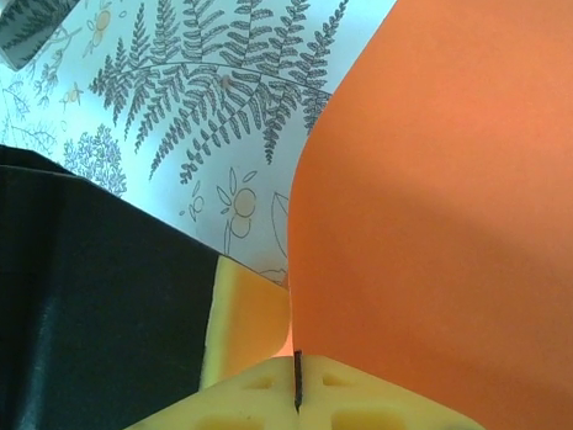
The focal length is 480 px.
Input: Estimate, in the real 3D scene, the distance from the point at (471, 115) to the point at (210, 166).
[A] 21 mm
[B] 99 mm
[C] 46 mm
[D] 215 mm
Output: [B] 99 mm
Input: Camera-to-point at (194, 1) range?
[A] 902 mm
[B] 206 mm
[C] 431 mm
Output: [B] 206 mm
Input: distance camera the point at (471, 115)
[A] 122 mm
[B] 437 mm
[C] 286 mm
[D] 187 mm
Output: [A] 122 mm
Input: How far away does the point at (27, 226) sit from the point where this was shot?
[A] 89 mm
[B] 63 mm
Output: [A] 89 mm
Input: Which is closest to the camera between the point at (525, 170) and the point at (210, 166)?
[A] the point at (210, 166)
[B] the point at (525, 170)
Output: [B] the point at (525, 170)
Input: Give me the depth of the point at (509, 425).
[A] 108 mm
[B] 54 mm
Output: [A] 108 mm
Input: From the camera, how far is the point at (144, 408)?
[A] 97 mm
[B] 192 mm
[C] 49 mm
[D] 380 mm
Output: [A] 97 mm
